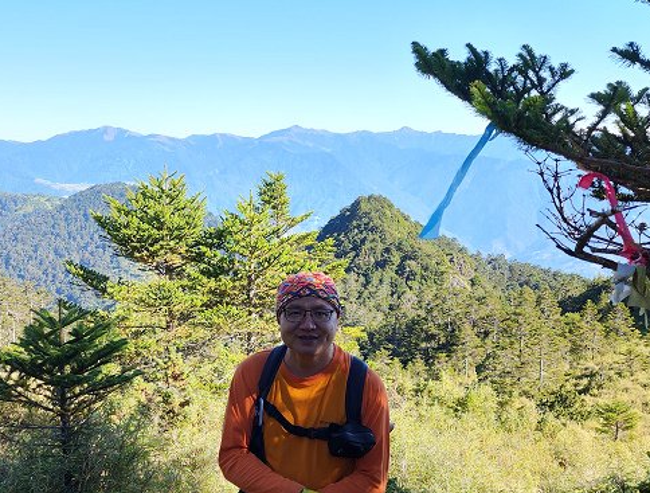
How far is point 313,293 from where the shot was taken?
2.48m

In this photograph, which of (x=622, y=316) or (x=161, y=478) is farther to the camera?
(x=622, y=316)

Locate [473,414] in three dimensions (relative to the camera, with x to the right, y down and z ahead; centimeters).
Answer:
(470, 537, 1855)

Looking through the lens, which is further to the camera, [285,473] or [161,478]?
[161,478]

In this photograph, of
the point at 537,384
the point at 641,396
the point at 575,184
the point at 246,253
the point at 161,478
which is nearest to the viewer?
the point at 575,184

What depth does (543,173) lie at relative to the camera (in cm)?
310

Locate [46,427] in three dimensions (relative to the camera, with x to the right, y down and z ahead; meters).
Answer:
(-3.22, 2.09, 6.35)

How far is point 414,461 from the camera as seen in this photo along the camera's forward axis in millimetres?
8163

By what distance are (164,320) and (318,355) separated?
15343 millimetres

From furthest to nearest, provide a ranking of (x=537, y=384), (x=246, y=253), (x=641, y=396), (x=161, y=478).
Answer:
(x=537, y=384), (x=641, y=396), (x=246, y=253), (x=161, y=478)

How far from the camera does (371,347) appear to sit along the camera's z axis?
151 feet

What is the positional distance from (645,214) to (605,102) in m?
0.85

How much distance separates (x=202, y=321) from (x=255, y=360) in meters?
16.2

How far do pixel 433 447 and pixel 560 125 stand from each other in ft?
23.5

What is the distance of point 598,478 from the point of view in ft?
28.5

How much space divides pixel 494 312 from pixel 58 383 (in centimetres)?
3864

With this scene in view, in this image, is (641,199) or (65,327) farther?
(65,327)

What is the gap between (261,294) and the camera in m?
20.9

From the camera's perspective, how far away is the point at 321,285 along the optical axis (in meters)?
2.57

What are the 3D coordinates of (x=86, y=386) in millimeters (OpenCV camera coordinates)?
(-2808, 1633, 6468)

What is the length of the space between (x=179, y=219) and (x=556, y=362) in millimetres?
26309

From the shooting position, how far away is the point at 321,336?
2463 mm

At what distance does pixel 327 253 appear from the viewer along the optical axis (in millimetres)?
24070
